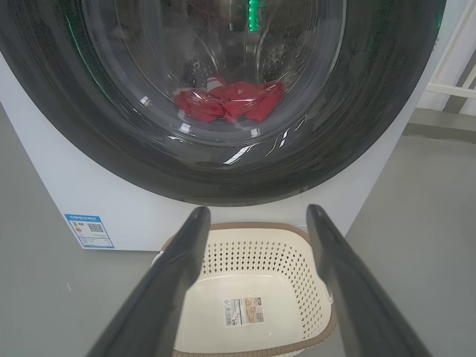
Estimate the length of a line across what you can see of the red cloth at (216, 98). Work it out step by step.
True span: about 16.8 cm
Edges: (174, 98), (279, 100)
Span in pixels = sqrt((279 - 174)^2 + (100 - 98)^2) = 105 px
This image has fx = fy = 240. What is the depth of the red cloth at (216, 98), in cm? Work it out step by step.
Depth = focal length * true span / span in pixels = 240 * 16.8 / 105 = 38.4 cm
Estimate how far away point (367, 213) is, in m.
0.688
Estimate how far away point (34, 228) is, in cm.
54.8
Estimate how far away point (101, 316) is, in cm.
42.5
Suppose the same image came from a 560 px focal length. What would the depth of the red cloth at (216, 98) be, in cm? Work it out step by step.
Depth = focal length * true span / span in pixels = 560 * 16.8 / 105 = 89.6 cm
